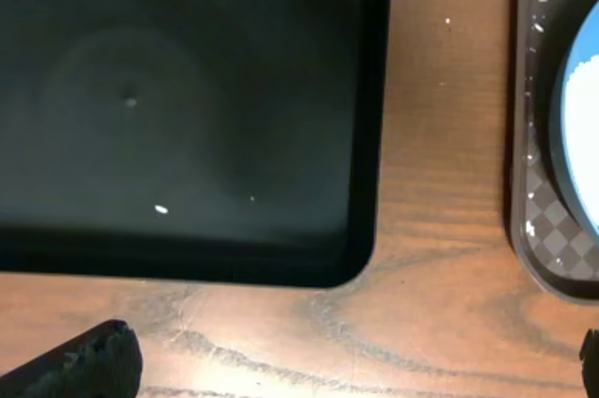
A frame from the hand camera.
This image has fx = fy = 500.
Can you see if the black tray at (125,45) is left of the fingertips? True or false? true
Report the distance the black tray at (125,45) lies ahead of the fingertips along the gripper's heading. About 8.0 in.
